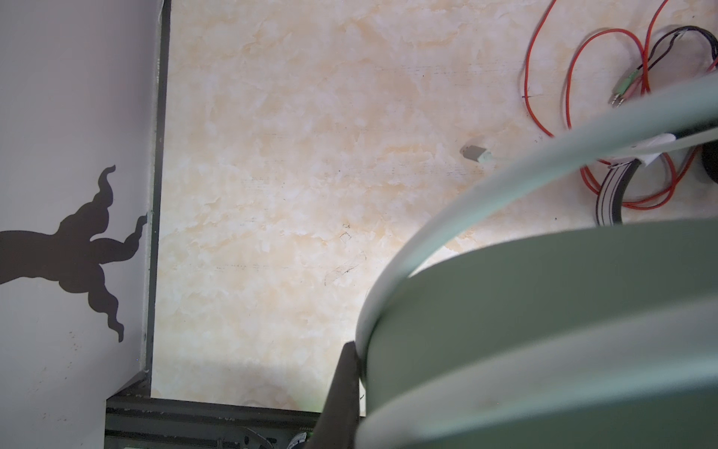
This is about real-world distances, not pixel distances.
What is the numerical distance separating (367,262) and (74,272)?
0.40m

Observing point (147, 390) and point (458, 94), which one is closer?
point (458, 94)

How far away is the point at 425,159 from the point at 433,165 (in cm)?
1.3

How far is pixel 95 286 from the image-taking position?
362 mm

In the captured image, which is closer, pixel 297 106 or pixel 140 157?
pixel 297 106

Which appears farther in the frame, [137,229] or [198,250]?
[137,229]

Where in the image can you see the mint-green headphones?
[544, 311]

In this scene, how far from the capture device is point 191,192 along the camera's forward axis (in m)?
0.38

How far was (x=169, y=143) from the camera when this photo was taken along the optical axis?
38.7 centimetres

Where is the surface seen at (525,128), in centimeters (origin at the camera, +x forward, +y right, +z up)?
(34.1, 22.1, 10.8)

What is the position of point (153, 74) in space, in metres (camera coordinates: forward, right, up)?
(0.439, -0.367, 0.227)

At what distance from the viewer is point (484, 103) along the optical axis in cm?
34.8

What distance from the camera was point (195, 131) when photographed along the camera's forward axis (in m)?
0.38

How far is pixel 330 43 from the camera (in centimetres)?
37.2

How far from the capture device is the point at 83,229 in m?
0.35

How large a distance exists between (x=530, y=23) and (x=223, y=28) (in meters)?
0.45

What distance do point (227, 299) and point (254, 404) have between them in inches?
5.65

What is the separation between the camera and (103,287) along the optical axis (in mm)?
372
